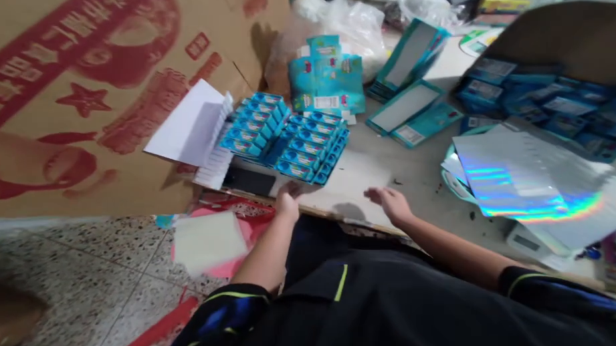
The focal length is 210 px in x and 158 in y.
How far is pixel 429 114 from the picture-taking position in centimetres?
62.8

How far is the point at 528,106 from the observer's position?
584 mm

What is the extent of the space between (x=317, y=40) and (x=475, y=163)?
61.3 centimetres

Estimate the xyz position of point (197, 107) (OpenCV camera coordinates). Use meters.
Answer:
(-0.265, -0.211, 0.500)

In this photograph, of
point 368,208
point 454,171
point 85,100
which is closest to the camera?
point 85,100

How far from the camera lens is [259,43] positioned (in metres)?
0.603

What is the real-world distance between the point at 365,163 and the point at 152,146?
540 mm

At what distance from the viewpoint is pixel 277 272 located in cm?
41.0

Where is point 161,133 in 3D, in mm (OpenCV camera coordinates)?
(-315, -113, 458)

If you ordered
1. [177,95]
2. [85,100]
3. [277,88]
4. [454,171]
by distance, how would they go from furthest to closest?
[277,88] > [454,171] > [177,95] > [85,100]

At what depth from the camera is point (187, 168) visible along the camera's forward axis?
613 mm

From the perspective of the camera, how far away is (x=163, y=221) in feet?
3.816

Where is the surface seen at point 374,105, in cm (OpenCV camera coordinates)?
(22.8, -30.4, 69.7)

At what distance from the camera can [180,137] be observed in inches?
19.89

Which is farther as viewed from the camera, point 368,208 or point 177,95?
point 368,208

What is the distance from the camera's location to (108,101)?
13.55 inches

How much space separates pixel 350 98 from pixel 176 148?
20.21 inches

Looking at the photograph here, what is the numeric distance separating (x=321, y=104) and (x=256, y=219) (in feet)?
2.125

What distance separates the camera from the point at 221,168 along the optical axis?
24.31 inches

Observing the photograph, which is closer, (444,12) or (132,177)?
(132,177)

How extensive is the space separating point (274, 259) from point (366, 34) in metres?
0.811

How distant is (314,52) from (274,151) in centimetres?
40.4
